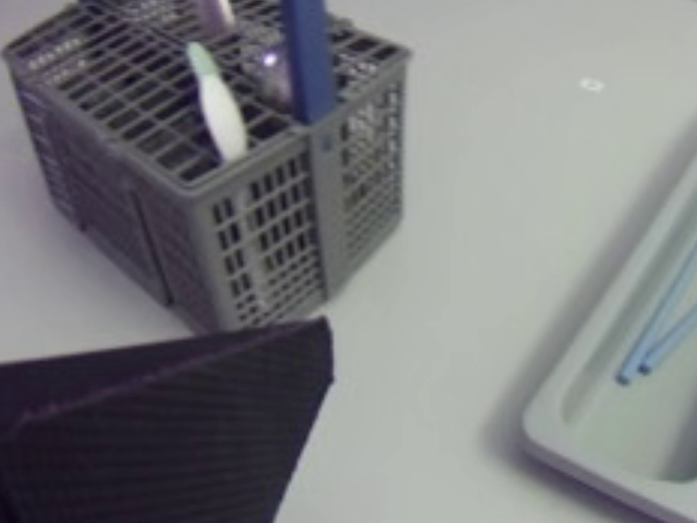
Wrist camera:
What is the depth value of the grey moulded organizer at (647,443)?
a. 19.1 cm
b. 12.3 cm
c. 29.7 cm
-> c
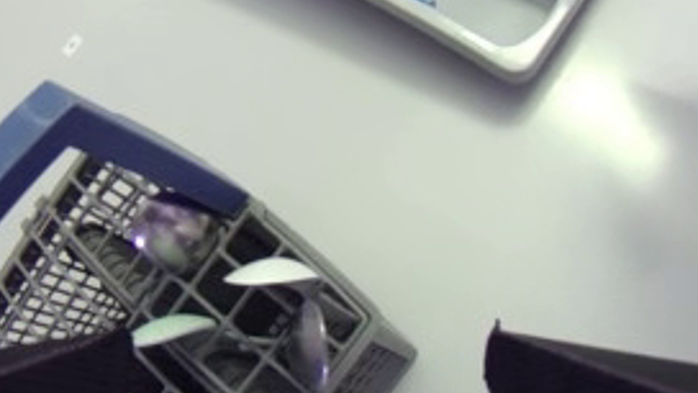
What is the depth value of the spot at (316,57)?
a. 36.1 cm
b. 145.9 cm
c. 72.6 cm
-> a
